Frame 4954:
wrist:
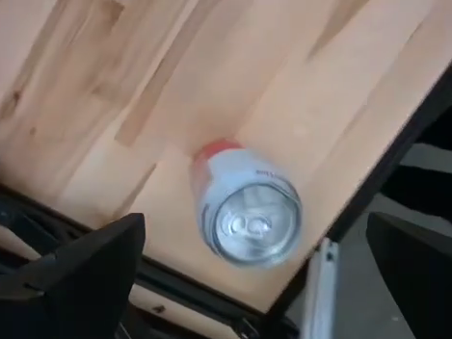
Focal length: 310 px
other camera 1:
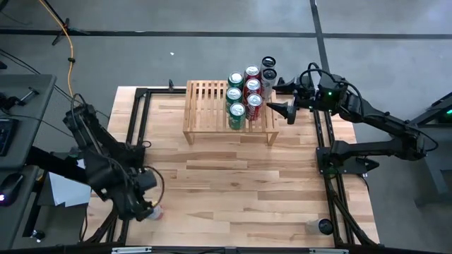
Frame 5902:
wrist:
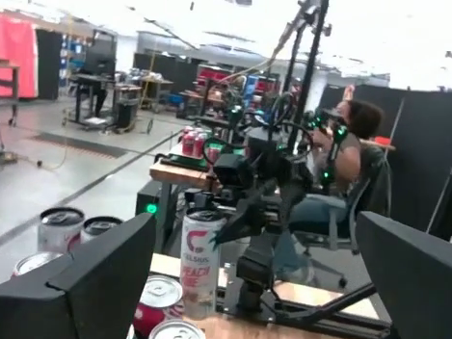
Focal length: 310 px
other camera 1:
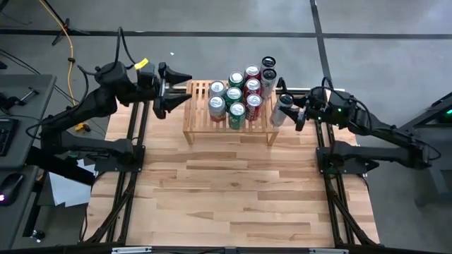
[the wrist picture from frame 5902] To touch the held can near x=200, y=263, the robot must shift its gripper 5 cm left, 21 cm down and 27 cm forward.
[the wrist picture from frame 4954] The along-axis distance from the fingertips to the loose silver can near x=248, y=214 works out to 7 cm.
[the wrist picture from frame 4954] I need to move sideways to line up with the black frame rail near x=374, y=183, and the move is 14 cm right.
